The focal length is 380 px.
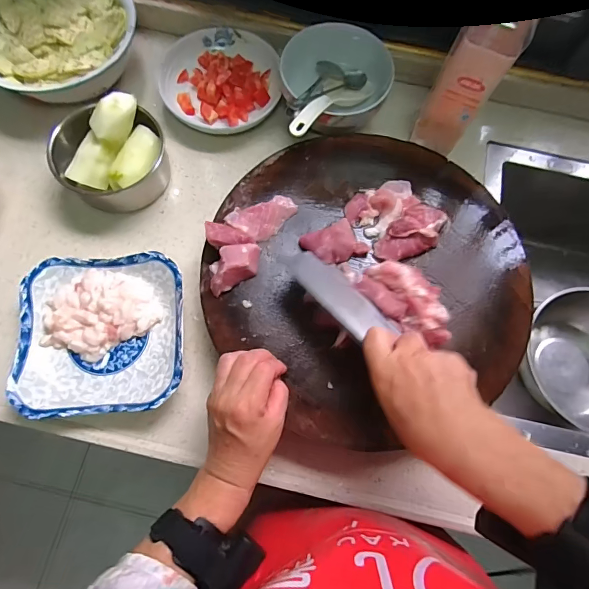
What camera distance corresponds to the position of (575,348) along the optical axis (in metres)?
0.680

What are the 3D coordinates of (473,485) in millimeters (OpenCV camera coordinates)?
(119, 127, 254)

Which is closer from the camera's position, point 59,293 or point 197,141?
point 59,293

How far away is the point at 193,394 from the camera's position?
440 mm

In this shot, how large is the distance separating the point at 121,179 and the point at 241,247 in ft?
0.637

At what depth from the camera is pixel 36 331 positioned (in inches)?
17.18

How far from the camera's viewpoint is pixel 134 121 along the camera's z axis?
49.0 cm

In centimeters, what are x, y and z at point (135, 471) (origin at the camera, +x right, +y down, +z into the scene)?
(-56.2, 62.7, 135.9)

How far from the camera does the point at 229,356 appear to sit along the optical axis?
0.368 m

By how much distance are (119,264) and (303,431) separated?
0.958 feet

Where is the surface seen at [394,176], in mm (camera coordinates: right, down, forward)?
(129, -152, 495)

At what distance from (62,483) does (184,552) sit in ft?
5.535

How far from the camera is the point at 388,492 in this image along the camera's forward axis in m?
0.417

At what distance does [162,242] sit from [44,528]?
5.471 feet

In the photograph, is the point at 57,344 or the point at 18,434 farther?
the point at 18,434

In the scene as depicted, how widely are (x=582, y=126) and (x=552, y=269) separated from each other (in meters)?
0.255

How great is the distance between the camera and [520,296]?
0.456 m

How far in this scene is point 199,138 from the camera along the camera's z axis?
549mm

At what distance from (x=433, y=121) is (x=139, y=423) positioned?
0.513 m

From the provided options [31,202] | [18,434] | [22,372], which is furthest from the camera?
[18,434]

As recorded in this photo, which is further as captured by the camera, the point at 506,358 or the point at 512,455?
the point at 506,358

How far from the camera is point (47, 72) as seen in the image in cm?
50.4

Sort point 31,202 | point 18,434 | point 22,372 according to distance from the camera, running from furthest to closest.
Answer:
point 18,434
point 31,202
point 22,372
